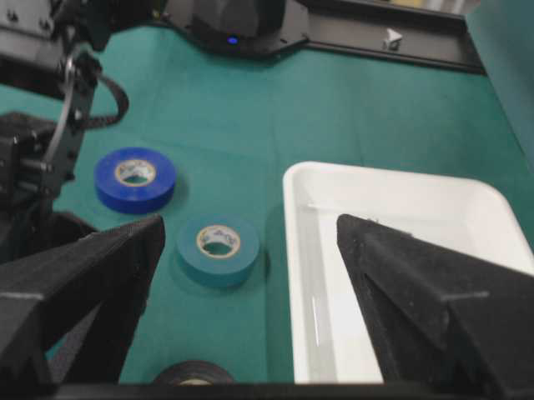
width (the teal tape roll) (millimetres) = 66
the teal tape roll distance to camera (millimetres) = 471
